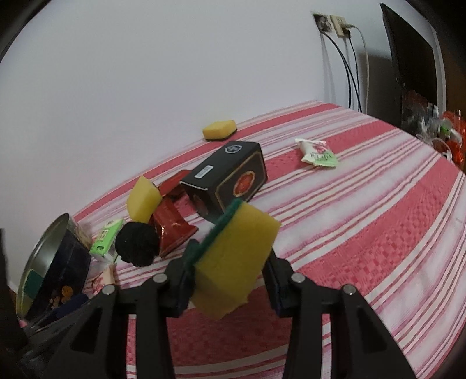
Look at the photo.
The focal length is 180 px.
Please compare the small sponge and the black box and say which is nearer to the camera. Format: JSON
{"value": "black box"}
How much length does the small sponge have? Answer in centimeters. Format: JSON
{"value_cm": 7.8}
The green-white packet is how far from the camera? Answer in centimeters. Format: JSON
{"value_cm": 20.5}
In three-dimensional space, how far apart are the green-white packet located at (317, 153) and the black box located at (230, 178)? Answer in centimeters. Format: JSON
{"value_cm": 12.7}
